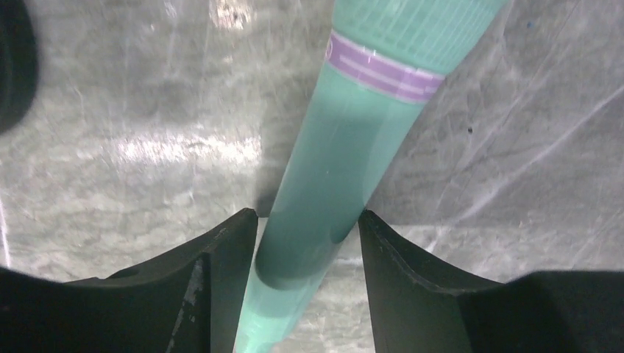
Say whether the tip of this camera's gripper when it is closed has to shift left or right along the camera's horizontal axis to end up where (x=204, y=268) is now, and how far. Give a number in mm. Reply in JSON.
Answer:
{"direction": "left", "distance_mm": 25}

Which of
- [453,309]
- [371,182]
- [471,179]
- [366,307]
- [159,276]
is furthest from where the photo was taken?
[366,307]

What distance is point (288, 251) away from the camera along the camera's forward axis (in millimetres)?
128

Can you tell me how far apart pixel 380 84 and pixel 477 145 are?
0.065 metres

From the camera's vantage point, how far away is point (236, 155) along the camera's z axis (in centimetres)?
14.2

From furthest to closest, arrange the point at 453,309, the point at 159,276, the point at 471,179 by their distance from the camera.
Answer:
the point at 471,179
the point at 159,276
the point at 453,309

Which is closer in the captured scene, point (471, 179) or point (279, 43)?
point (279, 43)

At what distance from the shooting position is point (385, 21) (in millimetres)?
83

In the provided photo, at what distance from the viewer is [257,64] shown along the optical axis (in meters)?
0.123

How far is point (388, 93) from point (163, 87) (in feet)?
0.304

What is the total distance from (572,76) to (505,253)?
8.5 centimetres

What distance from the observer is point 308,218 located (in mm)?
119

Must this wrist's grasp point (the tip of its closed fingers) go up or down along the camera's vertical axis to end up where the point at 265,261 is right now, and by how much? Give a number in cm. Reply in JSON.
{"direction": "down", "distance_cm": 1.8}

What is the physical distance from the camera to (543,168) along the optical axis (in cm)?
13.4

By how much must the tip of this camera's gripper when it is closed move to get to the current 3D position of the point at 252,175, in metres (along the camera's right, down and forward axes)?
(-0.024, -0.019, -0.002)

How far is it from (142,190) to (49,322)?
125mm

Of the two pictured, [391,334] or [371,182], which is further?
[371,182]

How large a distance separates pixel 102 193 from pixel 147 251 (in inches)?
1.54

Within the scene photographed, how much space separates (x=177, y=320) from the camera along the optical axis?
70 millimetres

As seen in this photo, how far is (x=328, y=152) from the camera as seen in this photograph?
106 mm

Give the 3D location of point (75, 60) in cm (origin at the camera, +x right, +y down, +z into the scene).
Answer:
(-9.8, -4.6, 12.8)

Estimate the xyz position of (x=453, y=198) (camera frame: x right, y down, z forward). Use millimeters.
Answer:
(62, 10, 144)

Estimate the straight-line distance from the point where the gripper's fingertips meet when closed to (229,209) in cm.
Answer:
3.9

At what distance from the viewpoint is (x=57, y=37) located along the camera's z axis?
4.89 inches

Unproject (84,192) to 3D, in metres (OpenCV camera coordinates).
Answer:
(-0.117, 0.009, 0.159)

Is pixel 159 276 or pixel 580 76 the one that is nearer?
pixel 159 276
